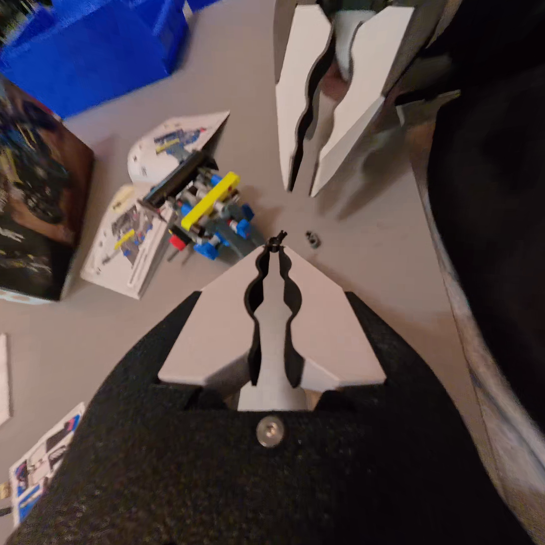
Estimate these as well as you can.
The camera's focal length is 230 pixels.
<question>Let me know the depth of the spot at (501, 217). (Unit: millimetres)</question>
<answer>158 millimeters</answer>
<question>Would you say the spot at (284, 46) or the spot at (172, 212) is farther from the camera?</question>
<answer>the spot at (172, 212)</answer>
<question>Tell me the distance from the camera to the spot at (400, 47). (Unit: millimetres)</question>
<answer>122 millimeters</answer>
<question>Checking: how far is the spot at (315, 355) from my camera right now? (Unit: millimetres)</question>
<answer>71 millimeters</answer>
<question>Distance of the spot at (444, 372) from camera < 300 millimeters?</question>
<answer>yes</answer>
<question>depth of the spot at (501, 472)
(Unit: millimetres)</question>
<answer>162 millimeters</answer>
